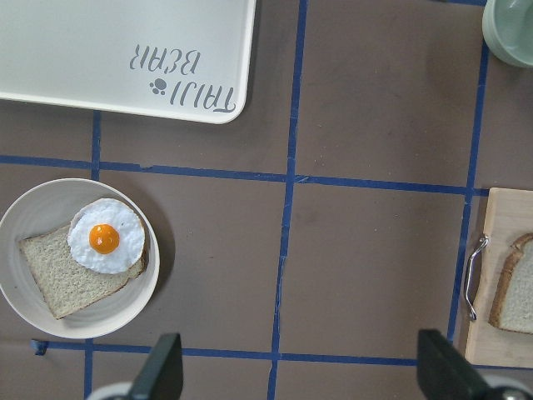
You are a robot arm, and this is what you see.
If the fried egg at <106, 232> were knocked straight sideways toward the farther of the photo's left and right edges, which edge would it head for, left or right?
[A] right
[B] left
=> A
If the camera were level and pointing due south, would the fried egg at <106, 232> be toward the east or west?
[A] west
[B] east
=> B
